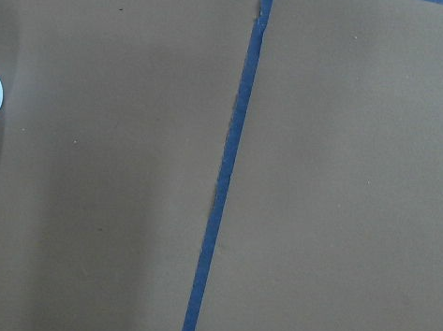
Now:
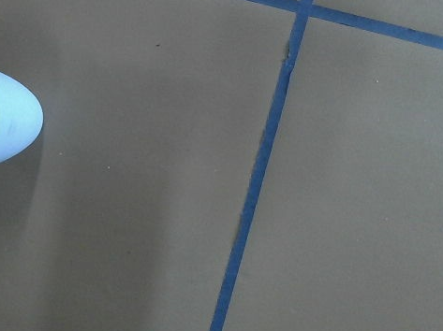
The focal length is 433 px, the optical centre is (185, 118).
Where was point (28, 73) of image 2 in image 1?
out of view
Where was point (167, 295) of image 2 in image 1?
[142, 271]
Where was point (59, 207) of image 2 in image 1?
[25, 185]
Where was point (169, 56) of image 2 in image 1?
[134, 20]
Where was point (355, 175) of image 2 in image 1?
[334, 138]
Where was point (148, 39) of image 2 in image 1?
[110, 3]
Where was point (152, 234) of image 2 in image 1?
[124, 209]
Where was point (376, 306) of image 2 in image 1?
[360, 273]
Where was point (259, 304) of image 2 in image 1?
[239, 277]
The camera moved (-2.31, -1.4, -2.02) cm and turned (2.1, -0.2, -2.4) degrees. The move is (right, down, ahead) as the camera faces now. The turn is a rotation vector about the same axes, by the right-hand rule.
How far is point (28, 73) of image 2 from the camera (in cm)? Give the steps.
Same point in image 1: out of view, so can't triangulate
Estimated depth ≈ 37.0 cm
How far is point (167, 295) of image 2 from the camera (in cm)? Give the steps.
Same point in image 1: (142, 271)
Lens distortion: small
Corrected for the turn = (142, 271) rotated by (-2.1, 0.2, 2.4) degrees = (136, 287)
Parallax in x = 136 − 167 = -31 px
Pixels from centre = 136 − 185 = -49 px
Depth = (focal length × move right − pixels from centre × move ahead) ÷ parallax = (433 × (-2.31) − (-49) × (-2.02)) ÷ (-31) = (-1000.23 − 98.98) ÷ (-31) = -1099.21 ÷ (-31) = 35.5 cm
